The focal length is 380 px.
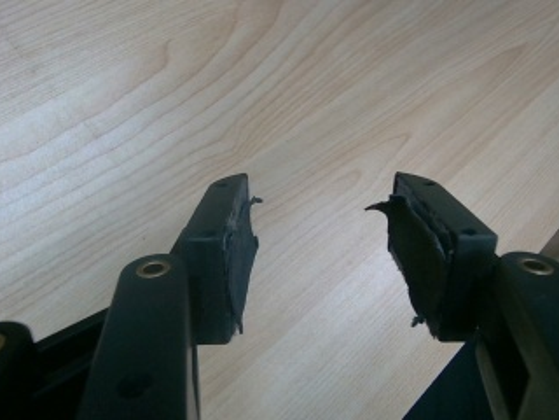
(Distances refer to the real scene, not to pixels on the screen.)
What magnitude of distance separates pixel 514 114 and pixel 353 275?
18.7 cm

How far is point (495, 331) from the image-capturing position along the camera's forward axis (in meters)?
0.071

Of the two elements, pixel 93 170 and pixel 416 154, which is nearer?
pixel 93 170

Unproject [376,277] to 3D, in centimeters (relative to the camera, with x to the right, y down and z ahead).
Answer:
(5.9, 4.1, 22.9)

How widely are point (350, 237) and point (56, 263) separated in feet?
0.518

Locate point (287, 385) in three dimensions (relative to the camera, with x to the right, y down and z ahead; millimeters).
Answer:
(4, 94, 203)

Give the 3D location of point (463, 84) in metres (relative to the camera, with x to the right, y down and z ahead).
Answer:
(0.138, -0.093, 0.277)

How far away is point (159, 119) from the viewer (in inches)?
8.52

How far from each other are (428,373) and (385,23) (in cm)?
23.8

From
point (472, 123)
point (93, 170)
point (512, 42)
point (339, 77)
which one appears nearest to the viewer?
point (93, 170)

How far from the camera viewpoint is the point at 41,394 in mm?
62

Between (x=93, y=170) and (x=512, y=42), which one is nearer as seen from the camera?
(x=93, y=170)

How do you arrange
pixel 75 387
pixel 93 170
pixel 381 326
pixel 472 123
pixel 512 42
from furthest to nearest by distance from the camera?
1. pixel 512 42
2. pixel 472 123
3. pixel 381 326
4. pixel 93 170
5. pixel 75 387

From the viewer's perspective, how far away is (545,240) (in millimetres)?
266

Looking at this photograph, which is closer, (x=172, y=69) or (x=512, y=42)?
(x=172, y=69)

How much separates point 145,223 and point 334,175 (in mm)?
113

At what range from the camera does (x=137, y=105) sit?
21.5cm

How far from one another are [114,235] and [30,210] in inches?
1.61

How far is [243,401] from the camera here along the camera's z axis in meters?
0.197

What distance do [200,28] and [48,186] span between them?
0.126m

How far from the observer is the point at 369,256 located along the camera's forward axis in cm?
23.0

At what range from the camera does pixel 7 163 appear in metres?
0.194

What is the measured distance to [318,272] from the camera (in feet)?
0.724
